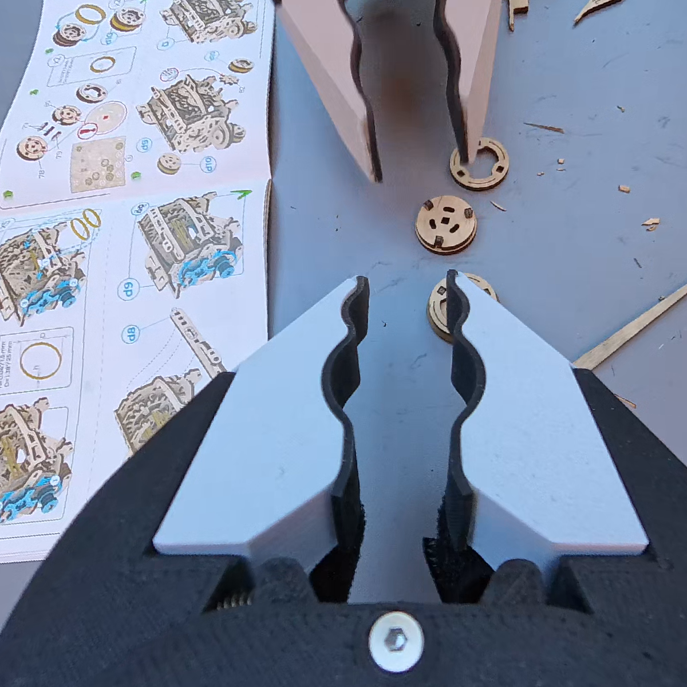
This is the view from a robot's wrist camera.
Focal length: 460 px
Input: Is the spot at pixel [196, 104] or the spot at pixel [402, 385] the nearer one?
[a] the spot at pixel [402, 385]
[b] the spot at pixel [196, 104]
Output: a
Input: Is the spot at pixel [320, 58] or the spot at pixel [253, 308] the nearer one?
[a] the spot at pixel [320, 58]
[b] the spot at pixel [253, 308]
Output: a
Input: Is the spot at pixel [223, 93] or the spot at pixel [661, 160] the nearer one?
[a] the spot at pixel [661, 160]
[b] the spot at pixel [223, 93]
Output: a
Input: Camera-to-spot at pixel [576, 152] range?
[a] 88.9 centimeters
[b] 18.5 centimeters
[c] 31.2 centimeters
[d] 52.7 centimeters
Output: b
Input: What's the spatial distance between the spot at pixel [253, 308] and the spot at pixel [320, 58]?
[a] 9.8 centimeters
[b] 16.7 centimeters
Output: a
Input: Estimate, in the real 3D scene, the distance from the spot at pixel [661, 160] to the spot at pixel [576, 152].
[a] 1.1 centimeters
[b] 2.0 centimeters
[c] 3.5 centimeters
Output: c
